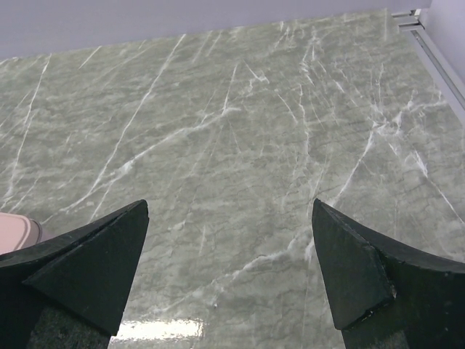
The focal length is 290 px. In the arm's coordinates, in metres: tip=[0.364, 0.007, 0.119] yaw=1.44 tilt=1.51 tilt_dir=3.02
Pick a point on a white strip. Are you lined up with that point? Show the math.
White strip: at (436, 51)
Where the gripper would land if lowered vertically: (251, 273)
Gap right in the image ≈ 0.259 m
Gap up in the image ≈ 0.288 m
Image right, in the arm's axes = (cos(yaw), sin(yaw)) = (cos(1.44), sin(1.44)) = (0.130, 0.991)
Image up, in the arm's axes = (-sin(yaw), cos(yaw)) = (-0.991, 0.130)
Move = gap right × image right + gap up × image up = 0.259 × (0.130, 0.991) + 0.288 × (-0.991, 0.130) = (-0.252, 0.294) m
Target = tip + move = (0.364, 0.007) + (-0.252, 0.294) = (0.112, 0.301) m
Length of the move = √((-0.252)² + 0.294²) = 0.387 m
Lined up (within 0.02 m)? 0.387 ≥ 0.02, so no
